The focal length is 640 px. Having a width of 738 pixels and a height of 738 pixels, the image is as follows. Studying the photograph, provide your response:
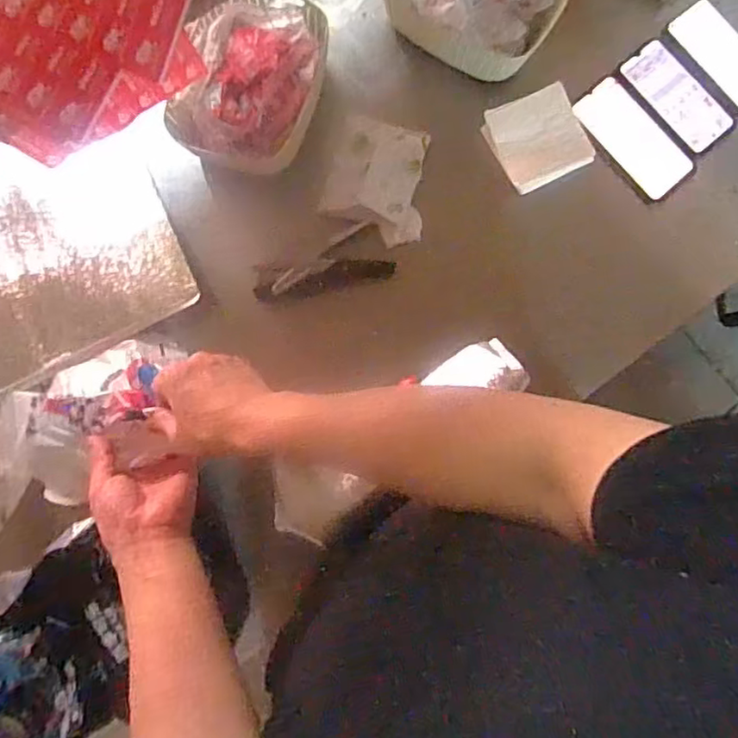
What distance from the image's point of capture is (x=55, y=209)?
2.464 feet

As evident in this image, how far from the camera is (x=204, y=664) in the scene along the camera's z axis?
0.516 m

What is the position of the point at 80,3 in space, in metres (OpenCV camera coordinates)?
(-0.176, -0.223, 0.360)

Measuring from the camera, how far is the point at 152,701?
501mm

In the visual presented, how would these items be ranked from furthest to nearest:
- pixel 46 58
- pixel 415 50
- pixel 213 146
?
pixel 415 50, pixel 213 146, pixel 46 58

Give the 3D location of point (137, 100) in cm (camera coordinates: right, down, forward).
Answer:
(-17.1, -20.0, 44.8)

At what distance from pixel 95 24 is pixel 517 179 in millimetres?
513

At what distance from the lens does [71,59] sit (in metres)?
0.366

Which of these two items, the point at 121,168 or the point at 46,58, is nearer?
the point at 46,58

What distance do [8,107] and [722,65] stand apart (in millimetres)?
796

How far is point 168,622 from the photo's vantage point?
0.540 metres

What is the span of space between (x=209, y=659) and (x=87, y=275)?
0.441m

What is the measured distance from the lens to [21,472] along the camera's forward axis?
2.519 ft

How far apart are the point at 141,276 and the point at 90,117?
36.7 cm

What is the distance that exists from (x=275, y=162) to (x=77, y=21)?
1.110 feet

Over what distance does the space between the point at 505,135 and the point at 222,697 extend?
24.08 inches

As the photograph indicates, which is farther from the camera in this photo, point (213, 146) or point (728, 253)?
point (728, 253)

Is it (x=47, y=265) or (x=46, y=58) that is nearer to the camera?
(x=46, y=58)

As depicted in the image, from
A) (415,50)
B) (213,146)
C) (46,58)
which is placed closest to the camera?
(46,58)

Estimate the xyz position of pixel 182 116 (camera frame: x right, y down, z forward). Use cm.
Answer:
(-20.7, -28.2, 67.6)

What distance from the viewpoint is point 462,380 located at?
2.105 ft

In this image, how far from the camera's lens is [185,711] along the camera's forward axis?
49.4cm

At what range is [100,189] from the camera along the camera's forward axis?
75.9 centimetres
